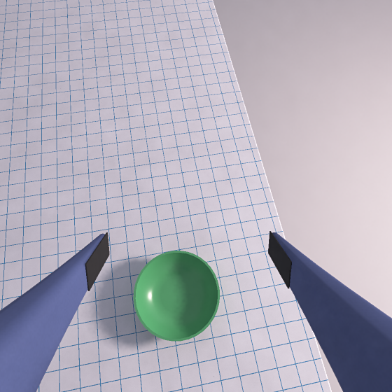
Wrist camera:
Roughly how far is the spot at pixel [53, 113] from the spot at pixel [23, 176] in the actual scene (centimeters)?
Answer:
distance from the spot at pixel [53, 113] to the spot at pixel [23, 176] is roughly 13.5 cm
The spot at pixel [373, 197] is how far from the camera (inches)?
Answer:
The distance from the camera to the spot at pixel [373, 197] is 56.6 in.
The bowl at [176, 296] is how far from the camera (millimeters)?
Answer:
The bowl at [176, 296] lies at roughly 439 mm from the camera.
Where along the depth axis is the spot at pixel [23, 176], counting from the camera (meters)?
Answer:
Looking through the camera, the spot at pixel [23, 176] is about 0.509 m away.
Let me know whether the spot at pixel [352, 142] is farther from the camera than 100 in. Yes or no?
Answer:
no
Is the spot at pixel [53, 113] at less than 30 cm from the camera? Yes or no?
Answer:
no
